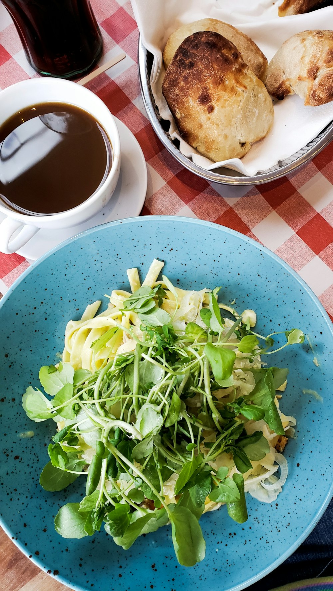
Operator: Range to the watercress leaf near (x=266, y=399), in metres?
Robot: around 0.450 metres
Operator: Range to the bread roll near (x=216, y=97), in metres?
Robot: around 0.499 metres
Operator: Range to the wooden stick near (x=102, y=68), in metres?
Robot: around 0.574 metres
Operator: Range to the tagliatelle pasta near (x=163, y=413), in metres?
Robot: around 0.440 metres
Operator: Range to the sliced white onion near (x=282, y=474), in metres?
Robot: around 0.505 metres
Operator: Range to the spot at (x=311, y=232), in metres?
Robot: around 0.580 metres
